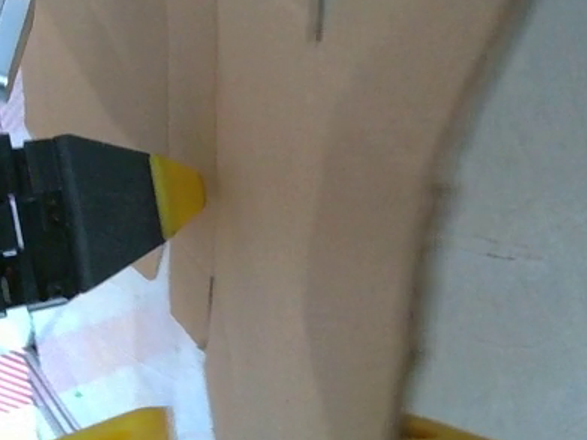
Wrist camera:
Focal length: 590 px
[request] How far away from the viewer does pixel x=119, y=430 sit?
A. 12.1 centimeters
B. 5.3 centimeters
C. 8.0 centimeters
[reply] C
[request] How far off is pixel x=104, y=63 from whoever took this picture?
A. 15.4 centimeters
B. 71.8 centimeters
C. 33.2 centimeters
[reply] C
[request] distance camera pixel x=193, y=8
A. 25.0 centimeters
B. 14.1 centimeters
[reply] A
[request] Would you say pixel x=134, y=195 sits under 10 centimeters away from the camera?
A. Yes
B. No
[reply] B
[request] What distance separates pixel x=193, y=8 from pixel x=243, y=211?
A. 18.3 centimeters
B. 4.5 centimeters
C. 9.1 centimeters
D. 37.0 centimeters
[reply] C
